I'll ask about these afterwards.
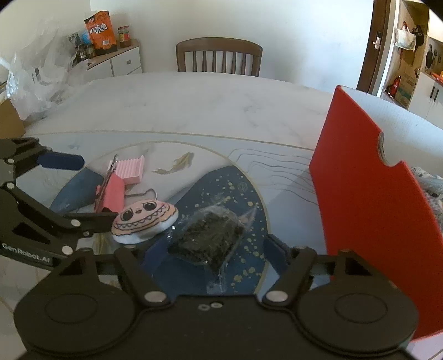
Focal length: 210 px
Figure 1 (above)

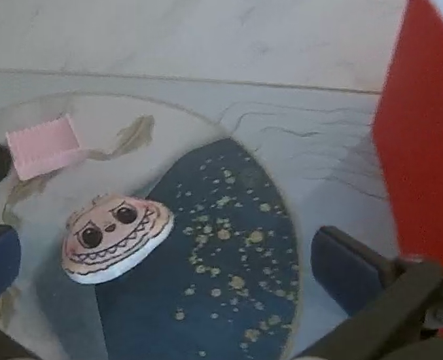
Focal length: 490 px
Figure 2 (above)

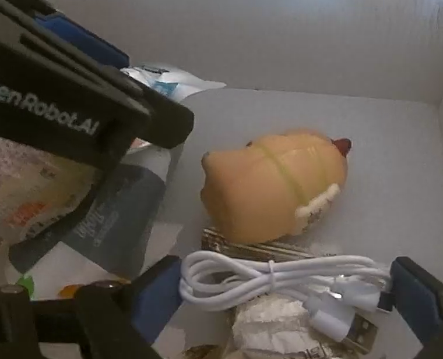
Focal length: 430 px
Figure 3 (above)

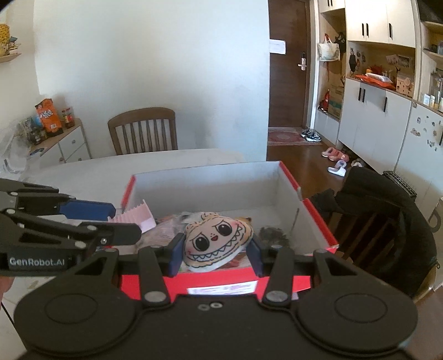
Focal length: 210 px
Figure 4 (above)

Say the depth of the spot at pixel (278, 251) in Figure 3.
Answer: 20.0 centimetres
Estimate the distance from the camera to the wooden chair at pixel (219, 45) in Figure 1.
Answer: 88.5 centimetres
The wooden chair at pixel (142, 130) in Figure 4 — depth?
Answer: 126.2 centimetres
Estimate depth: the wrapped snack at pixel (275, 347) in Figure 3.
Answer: 15.1 centimetres
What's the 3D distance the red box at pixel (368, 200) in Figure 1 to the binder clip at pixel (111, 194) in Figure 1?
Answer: 21.4 centimetres
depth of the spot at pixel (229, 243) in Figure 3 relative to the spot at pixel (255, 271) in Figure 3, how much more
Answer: 6.2 centimetres
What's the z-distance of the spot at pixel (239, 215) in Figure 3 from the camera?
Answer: 19.2 centimetres
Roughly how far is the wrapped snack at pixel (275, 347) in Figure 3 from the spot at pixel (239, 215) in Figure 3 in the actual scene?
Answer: 6.2 centimetres
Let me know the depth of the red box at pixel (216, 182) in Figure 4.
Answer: 38.6 centimetres
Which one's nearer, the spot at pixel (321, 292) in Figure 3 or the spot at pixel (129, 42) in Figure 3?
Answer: The spot at pixel (321, 292) in Figure 3
